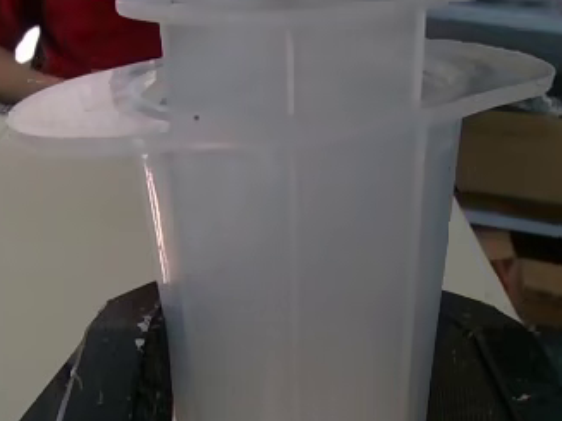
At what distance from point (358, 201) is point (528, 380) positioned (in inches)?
1.03

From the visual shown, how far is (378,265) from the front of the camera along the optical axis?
3.16 inches

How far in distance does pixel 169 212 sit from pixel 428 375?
0.041 meters

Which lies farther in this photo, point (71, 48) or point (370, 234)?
point (71, 48)

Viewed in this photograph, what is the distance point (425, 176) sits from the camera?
80 millimetres

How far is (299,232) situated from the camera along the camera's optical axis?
0.078 meters

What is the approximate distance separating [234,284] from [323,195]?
0.60 inches

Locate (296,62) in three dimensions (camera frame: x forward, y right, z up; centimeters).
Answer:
(7.3, 0.1, 1.6)

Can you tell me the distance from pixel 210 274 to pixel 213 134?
0.056 ft

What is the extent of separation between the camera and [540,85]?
0.087m

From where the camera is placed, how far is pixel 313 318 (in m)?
0.081

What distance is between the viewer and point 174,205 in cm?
8.2

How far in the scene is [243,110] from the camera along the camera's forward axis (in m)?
0.075

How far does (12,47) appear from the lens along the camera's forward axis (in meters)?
0.988

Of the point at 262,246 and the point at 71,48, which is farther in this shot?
the point at 71,48

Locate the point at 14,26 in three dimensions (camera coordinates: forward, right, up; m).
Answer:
(0.980, -0.388, 0.268)

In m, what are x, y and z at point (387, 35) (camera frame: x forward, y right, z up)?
(0.074, 0.011, 0.018)

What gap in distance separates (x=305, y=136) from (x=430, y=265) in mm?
24

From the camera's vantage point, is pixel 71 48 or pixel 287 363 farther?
pixel 71 48

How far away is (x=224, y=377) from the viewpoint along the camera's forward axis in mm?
86
